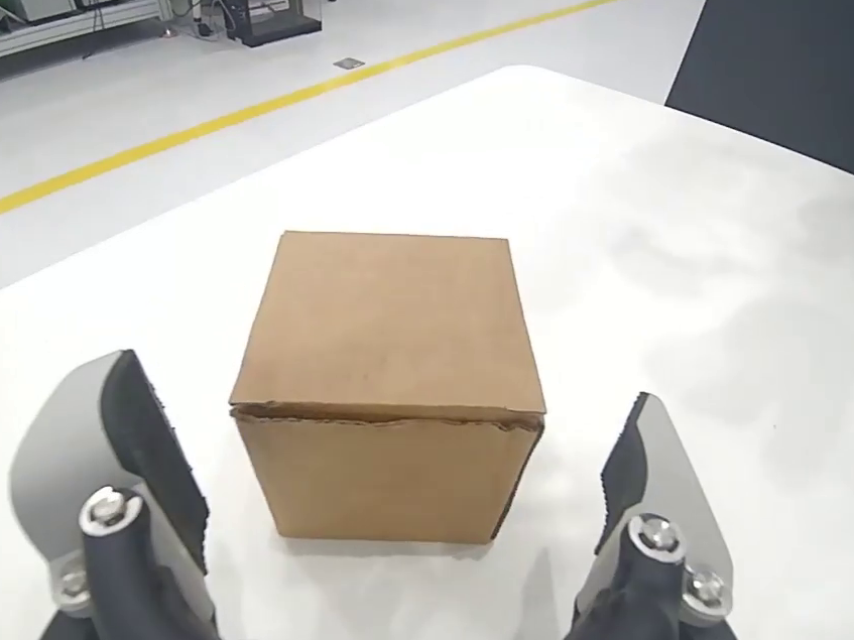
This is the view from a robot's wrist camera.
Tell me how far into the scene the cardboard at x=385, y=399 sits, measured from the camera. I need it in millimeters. approximately 124 mm
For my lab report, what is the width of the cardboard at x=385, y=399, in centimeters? approximately 8.0 cm
